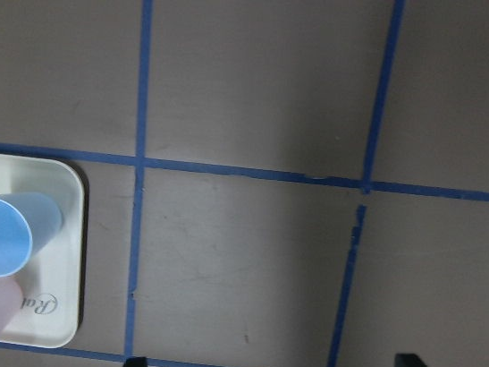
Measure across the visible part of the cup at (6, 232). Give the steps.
Physical size ≈ 7.4 cm
Edge pixels: (2, 195), (11, 274)
Size in the image = √((11 - 2)² + (274 - 195)²) = 80 px
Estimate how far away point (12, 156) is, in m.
0.43
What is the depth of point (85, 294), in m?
0.48
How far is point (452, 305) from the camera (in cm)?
46.6
